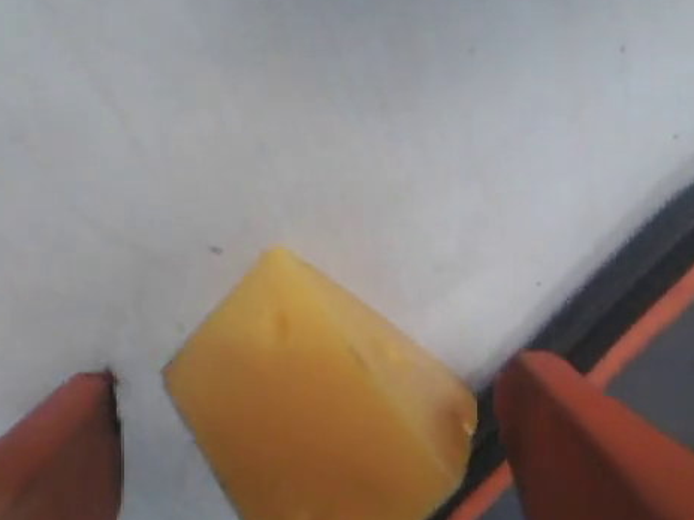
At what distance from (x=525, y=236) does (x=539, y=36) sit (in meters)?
0.042

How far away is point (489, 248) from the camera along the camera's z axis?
0.151 meters

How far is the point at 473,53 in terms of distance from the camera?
0.125 m

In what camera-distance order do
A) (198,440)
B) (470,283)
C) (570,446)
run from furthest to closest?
(470,283) > (198,440) > (570,446)

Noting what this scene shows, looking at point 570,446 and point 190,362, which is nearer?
point 570,446

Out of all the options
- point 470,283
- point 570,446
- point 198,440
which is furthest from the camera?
point 470,283

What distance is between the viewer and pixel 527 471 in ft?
0.388

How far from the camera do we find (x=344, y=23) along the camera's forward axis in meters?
0.113

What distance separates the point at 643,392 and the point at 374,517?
0.109m

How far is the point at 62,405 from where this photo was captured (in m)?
0.101

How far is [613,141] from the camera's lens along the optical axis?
0.489 ft

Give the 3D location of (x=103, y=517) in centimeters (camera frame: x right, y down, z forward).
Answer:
(-3.6, 3.8, 11.0)

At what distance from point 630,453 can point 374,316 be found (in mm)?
62

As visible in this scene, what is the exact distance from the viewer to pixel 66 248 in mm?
114

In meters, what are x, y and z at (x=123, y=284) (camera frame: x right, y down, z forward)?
(-0.037, 0.004, 0.122)

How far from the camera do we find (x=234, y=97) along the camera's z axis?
0.368 ft

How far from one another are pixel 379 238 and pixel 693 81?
0.071m

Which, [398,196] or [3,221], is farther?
[398,196]

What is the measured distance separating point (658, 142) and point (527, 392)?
69 mm

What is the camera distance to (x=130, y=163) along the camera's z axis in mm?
111

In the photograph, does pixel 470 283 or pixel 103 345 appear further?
pixel 470 283

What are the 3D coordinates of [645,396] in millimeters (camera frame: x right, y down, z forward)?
(74, 34, 191)

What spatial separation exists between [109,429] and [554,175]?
95mm
